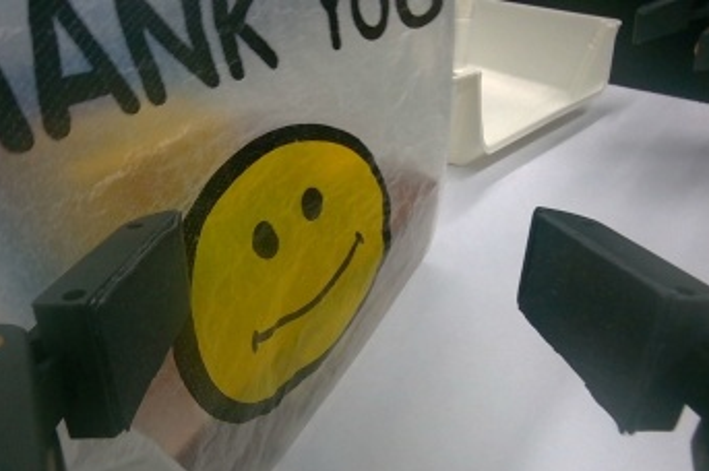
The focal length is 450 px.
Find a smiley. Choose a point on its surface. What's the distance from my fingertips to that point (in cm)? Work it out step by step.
Where the fingertips would meet: pixel (366, 256), depth ~ 11.2 cm
Smiley: pixel (288, 273), depth ~ 15.7 cm
Forward = object depth - fingertip depth = 15.7 - 11.2 = 4.5 cm
Right of the fingertips ~ -2.3 cm
Down from the fingertips ~ 0.7 cm
Straight-line distance = sqrt(forward**2 + right**2 + down**2) = sqrt(4.5**2 + (-2.3)**2 + 0.7**2) = 5.1 cm
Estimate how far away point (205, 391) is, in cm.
13.5
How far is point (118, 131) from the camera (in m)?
0.10
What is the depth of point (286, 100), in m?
0.14
